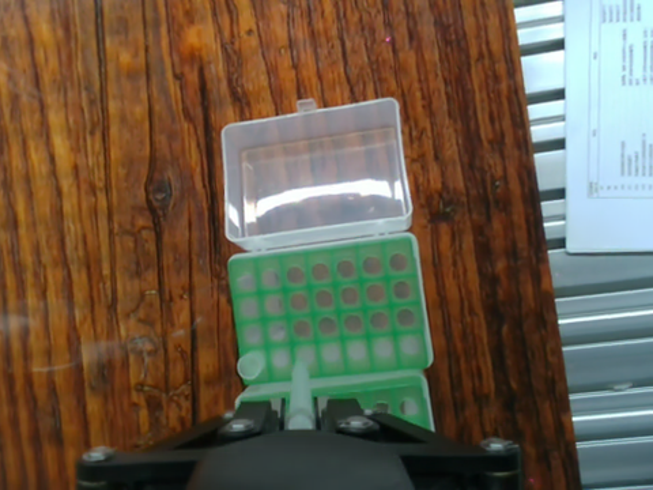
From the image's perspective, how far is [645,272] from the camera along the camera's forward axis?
0.50 meters

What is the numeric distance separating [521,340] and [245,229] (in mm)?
245

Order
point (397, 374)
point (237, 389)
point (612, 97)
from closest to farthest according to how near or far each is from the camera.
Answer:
point (397, 374)
point (612, 97)
point (237, 389)

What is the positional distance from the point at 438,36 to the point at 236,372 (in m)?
0.34

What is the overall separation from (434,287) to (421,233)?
0.05 m

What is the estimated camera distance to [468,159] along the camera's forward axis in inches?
20.23

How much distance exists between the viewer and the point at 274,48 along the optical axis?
20.96 inches

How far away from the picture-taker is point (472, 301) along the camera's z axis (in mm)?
516

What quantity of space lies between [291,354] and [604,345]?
269 millimetres

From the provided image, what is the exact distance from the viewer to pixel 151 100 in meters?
0.55

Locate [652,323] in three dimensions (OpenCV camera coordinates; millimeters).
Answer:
(259, 62, 499)

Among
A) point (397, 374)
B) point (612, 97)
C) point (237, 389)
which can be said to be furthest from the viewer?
point (237, 389)

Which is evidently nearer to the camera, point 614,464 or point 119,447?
point 614,464

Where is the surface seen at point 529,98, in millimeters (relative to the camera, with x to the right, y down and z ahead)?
(166, -120, 508)

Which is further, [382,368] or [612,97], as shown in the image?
[612,97]

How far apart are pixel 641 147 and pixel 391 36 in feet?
0.72

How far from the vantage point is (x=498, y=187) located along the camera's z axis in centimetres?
51.1

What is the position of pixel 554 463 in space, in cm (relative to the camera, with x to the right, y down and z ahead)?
(18.5, 17.8, 51.0)

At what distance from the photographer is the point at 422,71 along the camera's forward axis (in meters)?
0.52

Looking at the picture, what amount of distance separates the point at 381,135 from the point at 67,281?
0.31m

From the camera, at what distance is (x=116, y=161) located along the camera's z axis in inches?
21.75

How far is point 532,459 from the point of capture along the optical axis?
51.2cm
